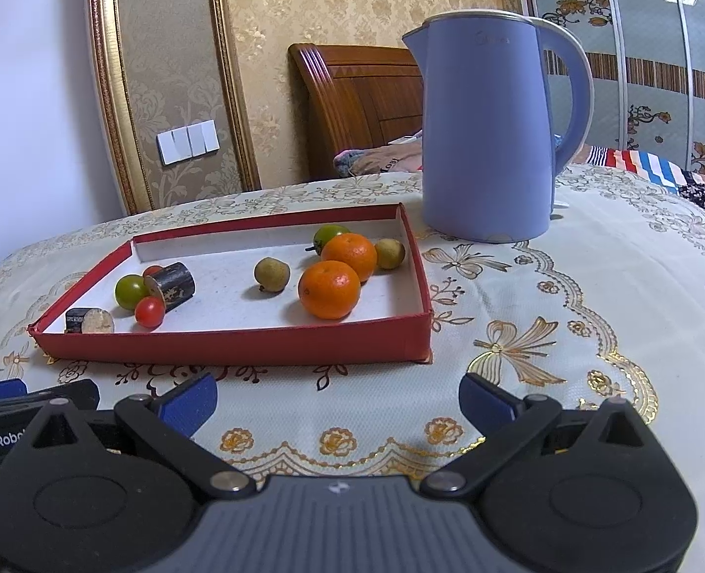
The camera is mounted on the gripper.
From the camera's viewpoint, the closer of the red tray at column 229, row 353 and the blue kettle at column 486, row 135 is the red tray.
The distance of the blue kettle at column 486, row 135 from the red tray at column 229, row 353 is about 29.2 cm.
The estimated depth of the patterned tablecloth at column 521, row 318 from the camera is 24.1 cm.
As far as I can tell, the spot at column 539, row 306 is 25.1 cm from the camera.
The spot at column 307, row 295 has a depth from the camera of 25.3 cm.
The camera is separated from the spot at column 626, row 185 by 49.5 cm.
From the camera, the spot at column 565, row 10 is more distant than the spot at column 363, row 332 by 204.0 cm.
The camera's distance to the spot at column 134, row 423 comes out to 6.7 cm.
